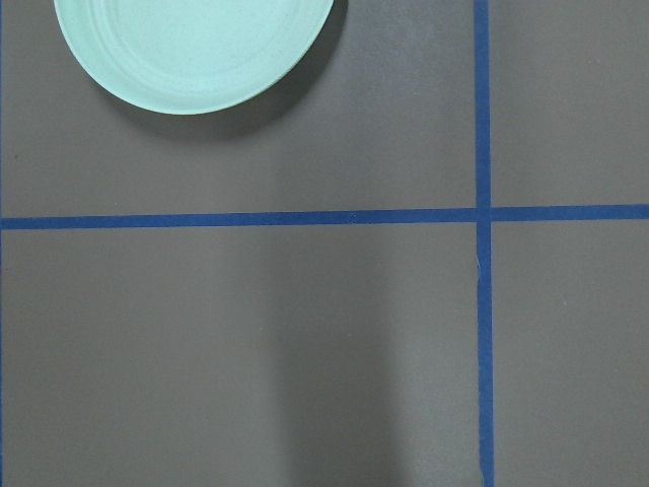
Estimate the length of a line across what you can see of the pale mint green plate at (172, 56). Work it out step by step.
Actual size: about 17.4 cm
Edge pixels: (76, 57), (300, 57)
Size in pixels = 300 - 76 = 224 px
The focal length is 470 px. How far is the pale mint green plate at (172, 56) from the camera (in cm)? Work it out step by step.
Distance from the camera = focal length * actual size / size in pixels = 470 * 17.4 / 224 = 36.5 cm
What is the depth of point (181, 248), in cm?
37.9
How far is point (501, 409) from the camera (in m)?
0.341
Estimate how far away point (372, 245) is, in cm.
35.4
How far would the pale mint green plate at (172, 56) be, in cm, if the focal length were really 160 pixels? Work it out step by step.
Distance from the camera = focal length * actual size / size in pixels = 160 * 17.4 / 224 = 12.4 cm
